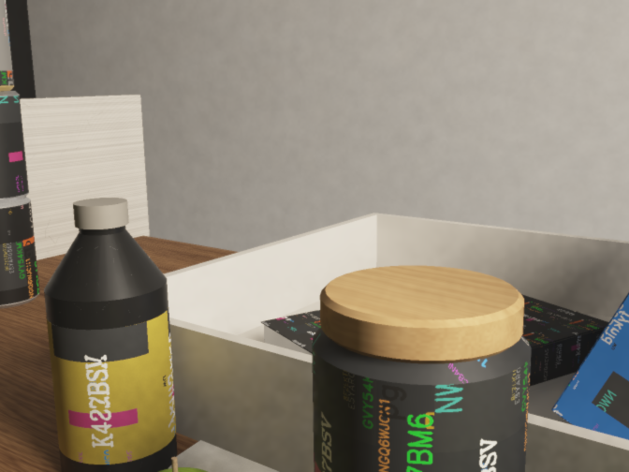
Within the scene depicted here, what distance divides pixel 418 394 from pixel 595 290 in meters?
0.509

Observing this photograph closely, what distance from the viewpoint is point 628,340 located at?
15.84 inches

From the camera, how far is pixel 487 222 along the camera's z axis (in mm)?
2860

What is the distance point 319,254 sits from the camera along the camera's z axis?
2.411ft

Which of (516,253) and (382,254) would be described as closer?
(516,253)

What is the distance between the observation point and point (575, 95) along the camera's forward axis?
261.4 cm

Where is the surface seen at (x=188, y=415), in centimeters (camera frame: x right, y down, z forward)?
(-8.1, 11.6, 46.4)

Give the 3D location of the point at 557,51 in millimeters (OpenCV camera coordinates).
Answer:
(868, -658, 2615)

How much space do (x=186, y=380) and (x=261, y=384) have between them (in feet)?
0.212

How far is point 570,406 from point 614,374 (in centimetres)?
3.5

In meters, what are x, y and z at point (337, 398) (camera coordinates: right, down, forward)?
(0.008, 0.056, 0.249)

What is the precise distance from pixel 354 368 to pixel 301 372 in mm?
161

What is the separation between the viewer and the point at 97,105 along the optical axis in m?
0.992

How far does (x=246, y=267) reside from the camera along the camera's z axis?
0.646 metres

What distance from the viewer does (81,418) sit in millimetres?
399

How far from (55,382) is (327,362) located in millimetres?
220

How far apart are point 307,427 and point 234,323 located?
0.248 meters

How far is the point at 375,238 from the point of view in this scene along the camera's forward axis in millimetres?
820

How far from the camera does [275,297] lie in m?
0.685
